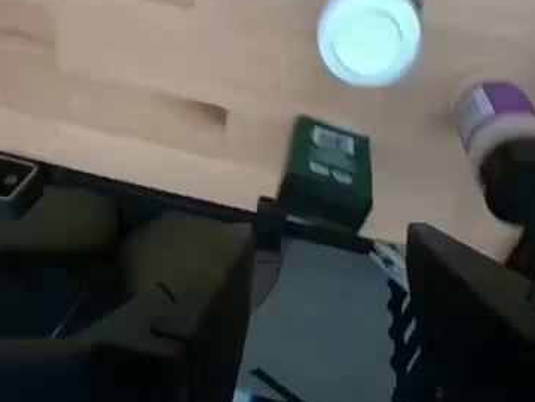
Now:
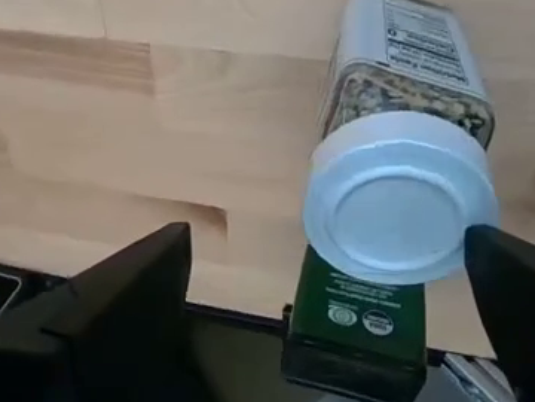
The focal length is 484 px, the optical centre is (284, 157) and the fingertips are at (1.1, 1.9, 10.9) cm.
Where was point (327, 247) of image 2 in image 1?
[329, 56]
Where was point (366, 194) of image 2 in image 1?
[356, 21]
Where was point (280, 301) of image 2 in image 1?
[255, 194]
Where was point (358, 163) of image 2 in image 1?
out of view
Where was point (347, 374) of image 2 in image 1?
[320, 203]
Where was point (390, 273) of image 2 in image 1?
[360, 75]
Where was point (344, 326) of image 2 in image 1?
[320, 174]
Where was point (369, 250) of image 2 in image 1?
[351, 57]
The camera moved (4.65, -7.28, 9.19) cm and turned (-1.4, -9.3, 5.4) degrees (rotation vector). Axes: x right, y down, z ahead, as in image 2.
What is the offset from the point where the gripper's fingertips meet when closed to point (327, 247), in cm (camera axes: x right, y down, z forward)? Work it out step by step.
Match in image 1: (329, 56)
Lens distortion: small
Without the rotation = (329, 56) rotated by (1.4, 9.3, -5.4) degrees = (400, 33)
Disparity in y = 33 - 247 = -214 px
Pixels from centre = 33 - 157 = -124 px
Depth = (focal length · move down - pixels from centre · move ahead) / disparity = (484 · (-7.28) - (-124) · 9.19) / (-214) = (-3523.52 - (-1139.56)) / (-214) = -2383.96 / (-214) = 11.1 cm
Right of the camera = (x - centre x) · depth / focal length = (327 - 284) · 11.1 / 484 = 1.0 cm
Down from the camera = (y - centre y) · depth / focal length = (247 - 157) · 11.1 / 484 = 2.1 cm
From the fingertips = (right, down, depth) - fingertips = (1.0, 2.1, 11.1) - (1.1, 1.9, 10.9) = (-0.1, 0.2, 0.2) cm
Between the fingers? yes
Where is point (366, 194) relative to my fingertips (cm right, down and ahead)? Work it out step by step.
Match in image 1: (356, 21)
Lens distortion: small
Without the rotation = (356, 21) rotated by (1.4, 9.3, -5.4) degrees = (425, -7)
Disparity in y = -7 - 194 = -201 px
Pixels from centre = -7 - 157 = -164 px
Depth = (focal length · move down - pixels from centre · move ahead) / disparity = (484 · (-7.28) - (-164) · 9.19) / (-201) = (-3523.52 - (-1507.16)) / (-201) = -2016.36 / (-201) = 10.0 cm
Right of the camera = (x - centre x) · depth / focal length = (366 - 284) · 10.0 / 484 = 1.7 cm
Down from the camera = (y - centre y) · depth / focal length = (194 - 157) · 10.0 / 484 = 0.8 cm
From the fingertips = (right, down, depth) - fingertips = (1.7, 0.8, 10.0) - (1.1, 1.9, 10.9) = (0.6, -1.1, -0.9) cm
Between the fingers? maybe
